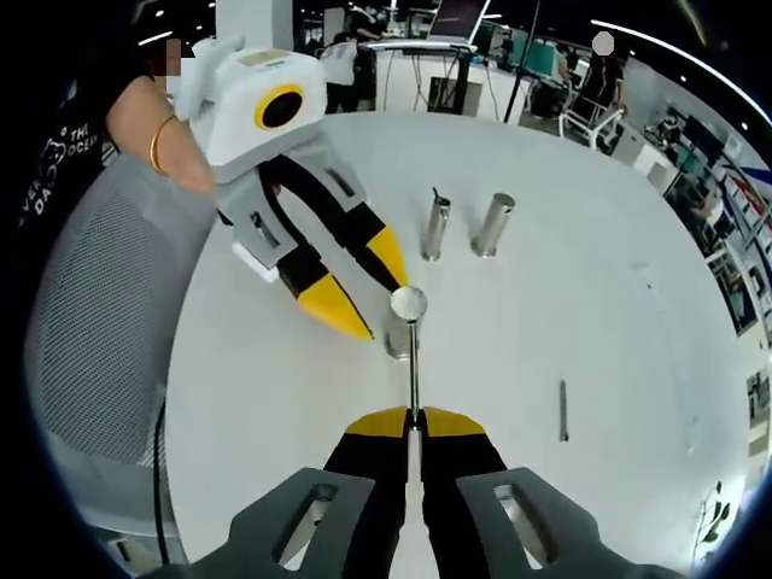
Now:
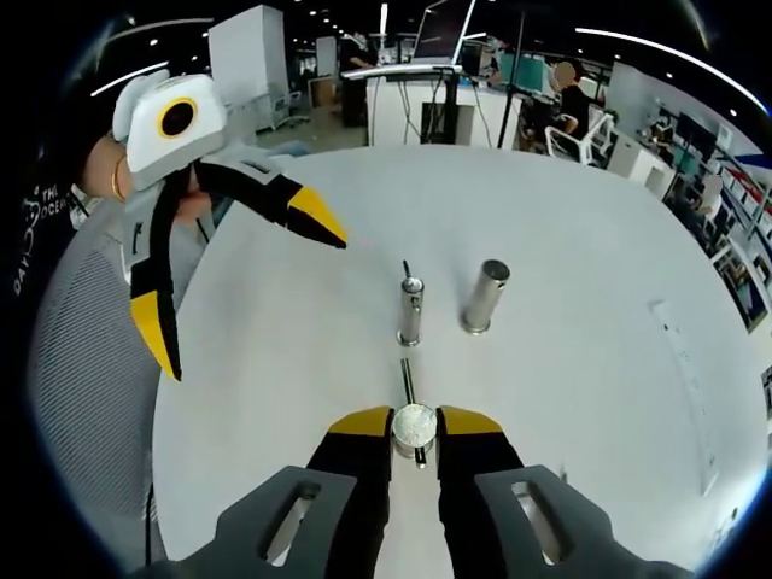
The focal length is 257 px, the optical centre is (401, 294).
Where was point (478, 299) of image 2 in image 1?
[488, 225]
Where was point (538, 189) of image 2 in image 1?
[540, 160]
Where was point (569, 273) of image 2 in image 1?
[563, 226]
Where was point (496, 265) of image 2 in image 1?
[504, 197]
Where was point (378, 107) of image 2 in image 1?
[391, 78]
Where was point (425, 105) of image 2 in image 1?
[433, 79]
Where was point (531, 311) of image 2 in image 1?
[529, 248]
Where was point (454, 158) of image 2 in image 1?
[468, 129]
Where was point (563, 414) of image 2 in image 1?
[558, 330]
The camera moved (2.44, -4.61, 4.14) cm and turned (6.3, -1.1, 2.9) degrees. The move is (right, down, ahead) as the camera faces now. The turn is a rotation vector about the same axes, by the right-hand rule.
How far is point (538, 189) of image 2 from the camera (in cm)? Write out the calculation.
Match in image 1: (540, 160)
Lens distortion: too large to triangulate
Depth ≈ 36.9 cm
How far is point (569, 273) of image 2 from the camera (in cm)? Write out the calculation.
Match in image 1: (563, 226)
Lens distortion: too large to triangulate
Depth ≈ 24.8 cm
